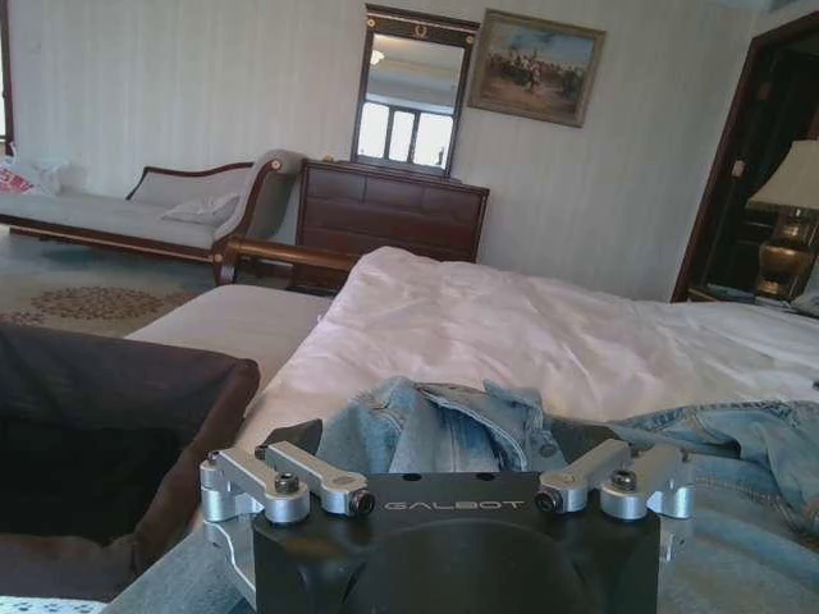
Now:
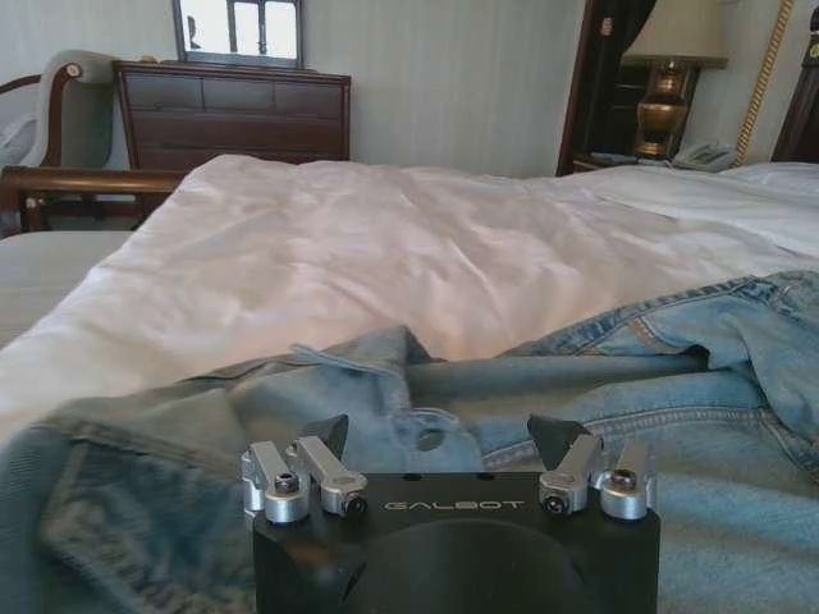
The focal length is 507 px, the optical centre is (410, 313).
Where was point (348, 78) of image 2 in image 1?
[487, 190]
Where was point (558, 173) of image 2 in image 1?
[673, 297]
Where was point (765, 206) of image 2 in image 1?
out of view
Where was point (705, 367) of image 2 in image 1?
[738, 457]
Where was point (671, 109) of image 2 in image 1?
[795, 254]
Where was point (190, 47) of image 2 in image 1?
[360, 152]
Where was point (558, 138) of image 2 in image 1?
[678, 264]
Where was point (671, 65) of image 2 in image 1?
[797, 214]
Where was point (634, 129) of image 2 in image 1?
[757, 267]
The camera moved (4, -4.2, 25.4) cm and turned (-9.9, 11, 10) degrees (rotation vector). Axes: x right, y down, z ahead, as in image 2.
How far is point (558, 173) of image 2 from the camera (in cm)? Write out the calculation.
Match in image 1: (673, 297)
Lens distortion: small
Corrected for the turn = (673, 297) rotated by (9.9, -11, -10) degrees = (551, 177)
Parallax in x = 551 - 558 = -7 px, too small to triangulate
Depth by eye ≈ 367.4 cm
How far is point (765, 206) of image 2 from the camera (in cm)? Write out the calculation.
Match in image 1: out of view, so can't triangulate
Depth by eye ≈ 97.1 cm
